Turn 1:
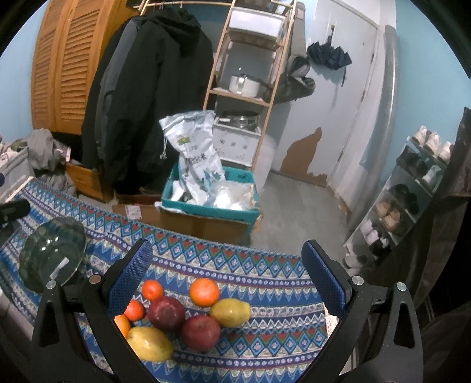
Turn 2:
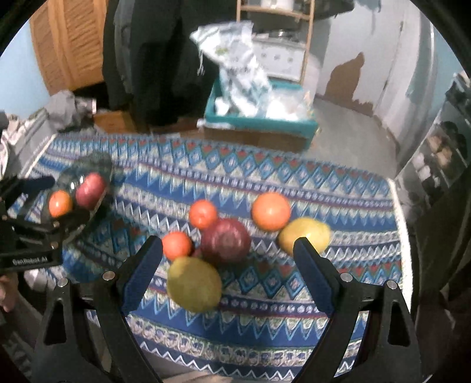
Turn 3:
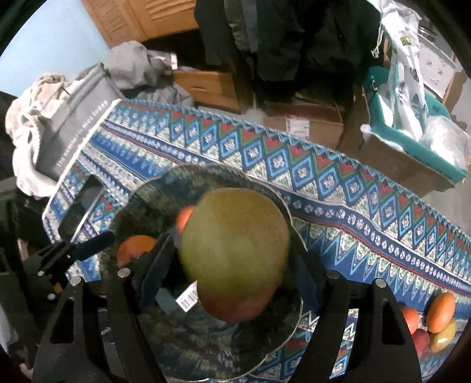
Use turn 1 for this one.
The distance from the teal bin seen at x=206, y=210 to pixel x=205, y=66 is seventy centimetres.
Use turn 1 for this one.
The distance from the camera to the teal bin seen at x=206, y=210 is sixty centimetres.
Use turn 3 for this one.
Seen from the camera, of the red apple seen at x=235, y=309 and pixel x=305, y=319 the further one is pixel x=305, y=319.
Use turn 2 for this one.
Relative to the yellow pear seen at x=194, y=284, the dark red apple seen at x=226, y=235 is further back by four centimetres.
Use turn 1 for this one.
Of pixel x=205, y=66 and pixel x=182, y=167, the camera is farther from pixel x=205, y=66.
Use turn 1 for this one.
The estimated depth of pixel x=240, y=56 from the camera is eighty-three centimetres.
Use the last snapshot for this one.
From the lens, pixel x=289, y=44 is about twenty-nine centimetres away.
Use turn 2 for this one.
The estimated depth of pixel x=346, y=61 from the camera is ninety-six centimetres.
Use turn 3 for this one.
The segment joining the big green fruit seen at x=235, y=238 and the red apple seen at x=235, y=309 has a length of four centimetres.
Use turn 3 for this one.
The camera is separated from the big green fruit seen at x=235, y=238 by eight centimetres.
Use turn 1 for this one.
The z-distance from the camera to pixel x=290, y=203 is one hundred thirty-nine centimetres.
